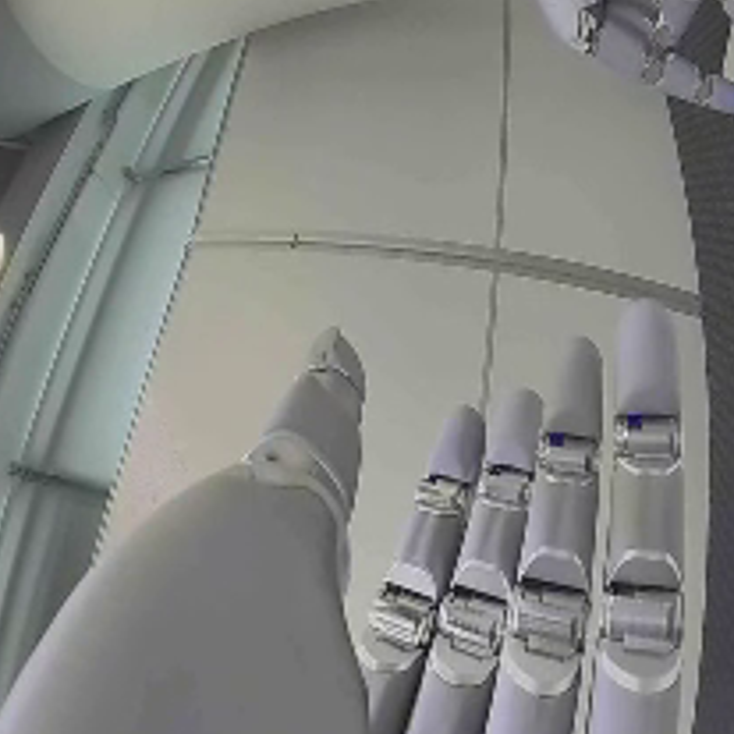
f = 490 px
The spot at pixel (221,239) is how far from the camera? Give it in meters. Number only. 1.153
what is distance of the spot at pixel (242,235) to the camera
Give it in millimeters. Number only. 1138
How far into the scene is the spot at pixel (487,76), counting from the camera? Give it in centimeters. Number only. 110.6
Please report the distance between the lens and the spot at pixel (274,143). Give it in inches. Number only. 47.6
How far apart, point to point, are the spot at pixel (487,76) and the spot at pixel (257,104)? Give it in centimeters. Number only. 60.3
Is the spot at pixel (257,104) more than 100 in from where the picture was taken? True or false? false
